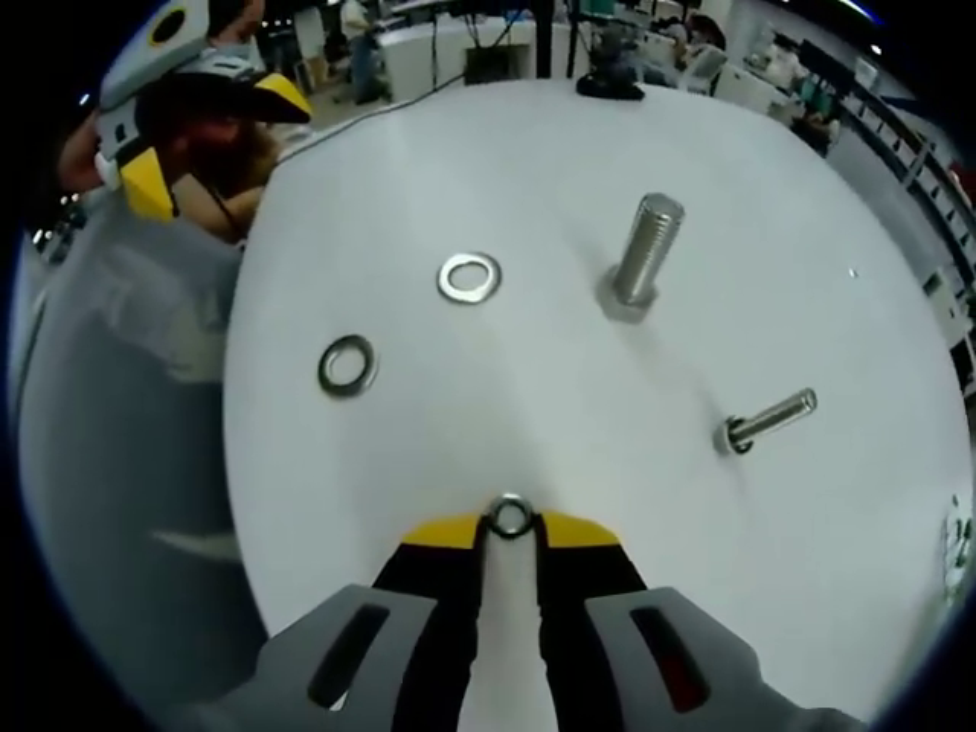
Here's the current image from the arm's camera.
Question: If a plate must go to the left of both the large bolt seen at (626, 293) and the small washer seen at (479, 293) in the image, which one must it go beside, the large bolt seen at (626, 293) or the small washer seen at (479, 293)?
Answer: the small washer

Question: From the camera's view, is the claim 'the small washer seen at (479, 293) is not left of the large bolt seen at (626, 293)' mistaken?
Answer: yes

